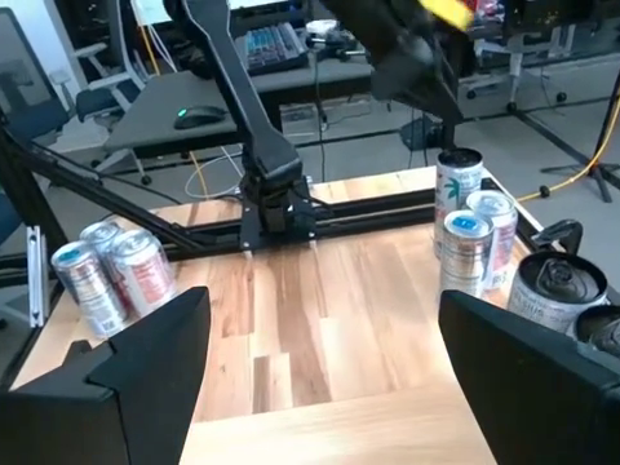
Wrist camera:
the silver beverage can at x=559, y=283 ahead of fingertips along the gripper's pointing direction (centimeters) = 16.0
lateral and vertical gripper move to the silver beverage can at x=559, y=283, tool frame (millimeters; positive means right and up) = (171, -78)
